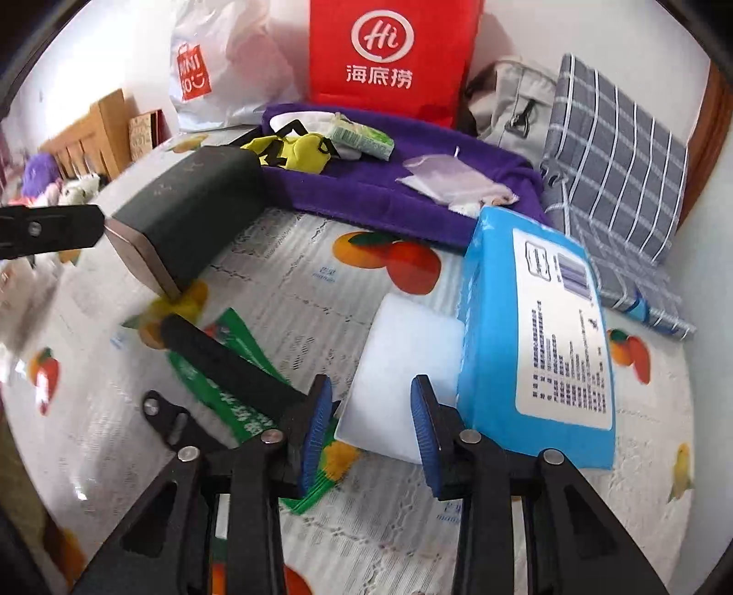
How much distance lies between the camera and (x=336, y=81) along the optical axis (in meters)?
0.310

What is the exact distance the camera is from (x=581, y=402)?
9.6 centimetres

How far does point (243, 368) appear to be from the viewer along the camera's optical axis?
140 mm

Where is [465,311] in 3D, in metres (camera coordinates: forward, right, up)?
(0.158, 0.054, 0.000)

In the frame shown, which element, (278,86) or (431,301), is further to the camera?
(278,86)

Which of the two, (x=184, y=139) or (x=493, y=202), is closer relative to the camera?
(x=493, y=202)

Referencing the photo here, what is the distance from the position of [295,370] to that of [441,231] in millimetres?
143

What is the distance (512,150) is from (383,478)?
1.286 feet

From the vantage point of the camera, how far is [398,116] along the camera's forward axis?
314 millimetres

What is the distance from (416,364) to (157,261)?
0.166 m

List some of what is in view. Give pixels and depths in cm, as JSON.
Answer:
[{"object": "green wrapper", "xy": [216, 394], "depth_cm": 13.6}, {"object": "white foam block", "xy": [403, 362], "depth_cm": 13.2}, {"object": "blue tissue pack", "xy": [536, 339], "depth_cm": 11.2}]

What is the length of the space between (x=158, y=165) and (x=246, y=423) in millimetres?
410

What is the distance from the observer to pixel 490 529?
0.043 metres

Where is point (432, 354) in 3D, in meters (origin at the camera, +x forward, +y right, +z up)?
(0.136, 0.029, -0.021)

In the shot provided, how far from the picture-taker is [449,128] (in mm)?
329

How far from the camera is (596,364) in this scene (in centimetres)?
10.8

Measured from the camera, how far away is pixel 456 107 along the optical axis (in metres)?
0.307

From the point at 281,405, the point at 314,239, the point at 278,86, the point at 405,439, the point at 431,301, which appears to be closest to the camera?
the point at 405,439
